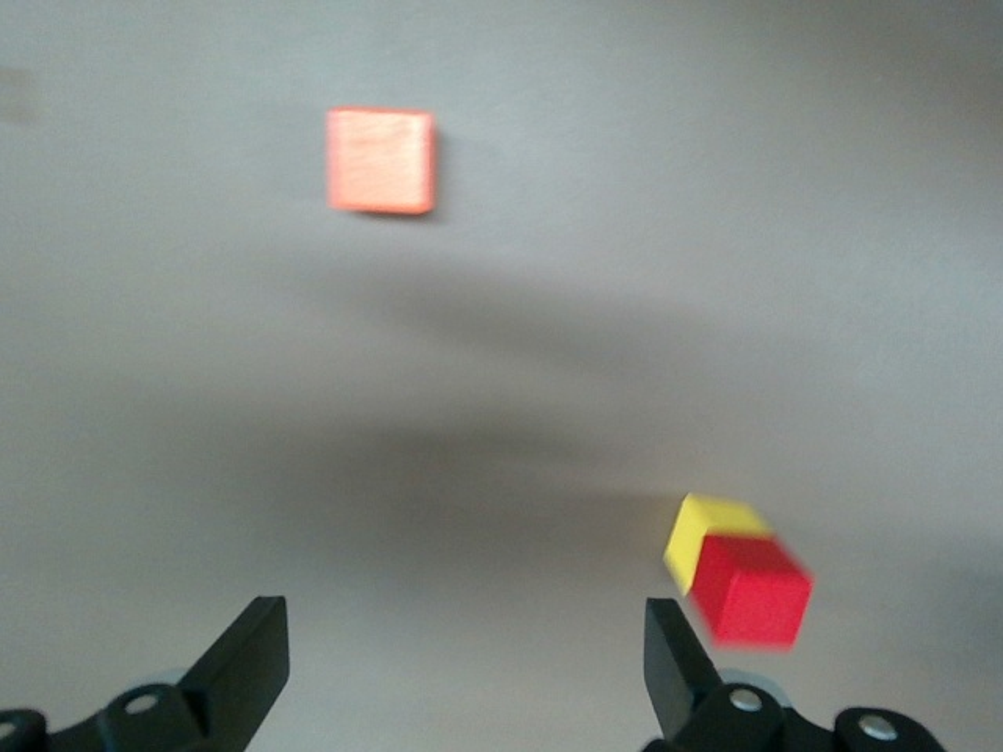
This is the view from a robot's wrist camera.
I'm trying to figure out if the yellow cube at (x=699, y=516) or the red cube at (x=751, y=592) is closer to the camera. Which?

the red cube

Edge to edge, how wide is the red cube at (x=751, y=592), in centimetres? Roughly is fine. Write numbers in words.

seven centimetres

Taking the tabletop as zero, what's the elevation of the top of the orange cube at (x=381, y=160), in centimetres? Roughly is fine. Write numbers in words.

five centimetres

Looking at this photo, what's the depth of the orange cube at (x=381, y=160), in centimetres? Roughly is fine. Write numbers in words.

thirty-two centimetres

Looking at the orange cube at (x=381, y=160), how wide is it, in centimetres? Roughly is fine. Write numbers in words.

five centimetres

